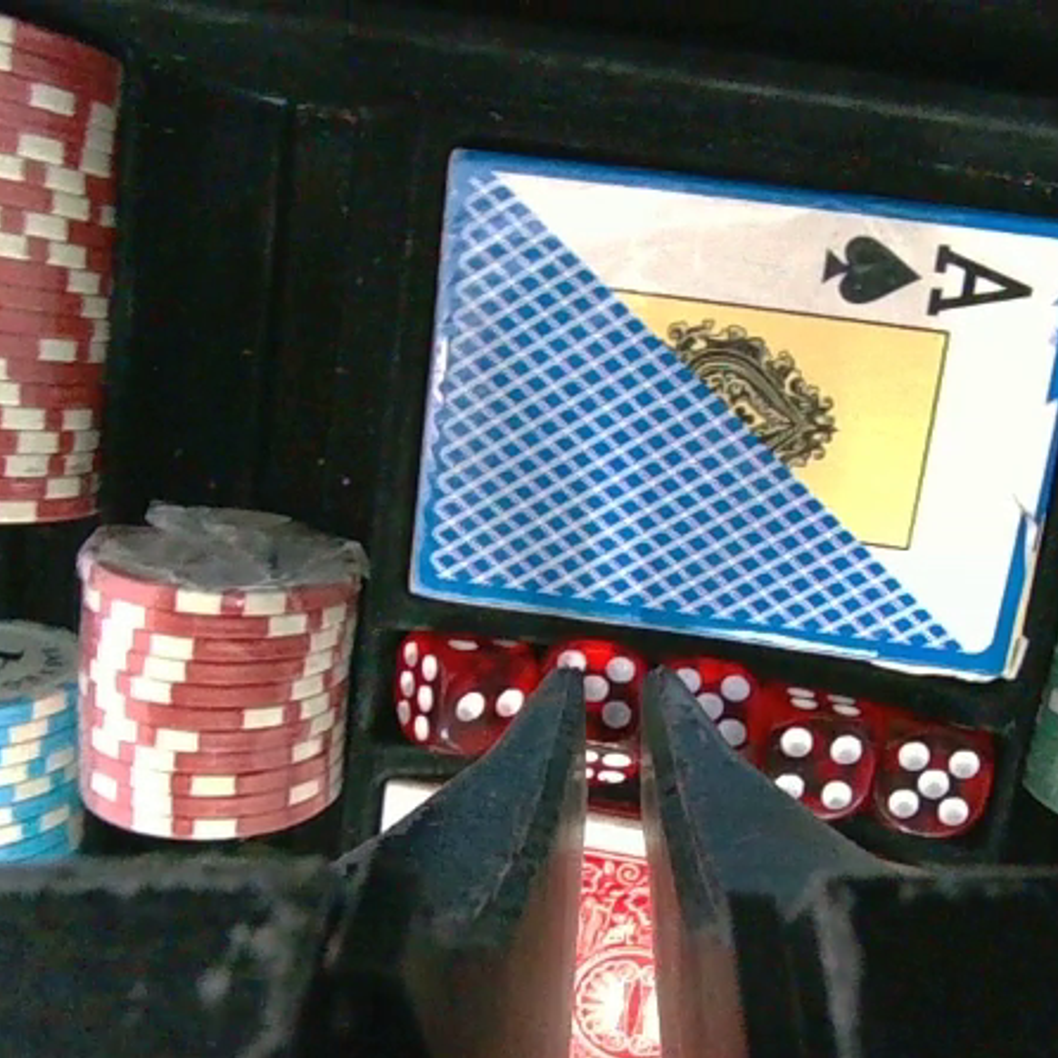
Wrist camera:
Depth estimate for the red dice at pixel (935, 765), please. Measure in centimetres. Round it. 16
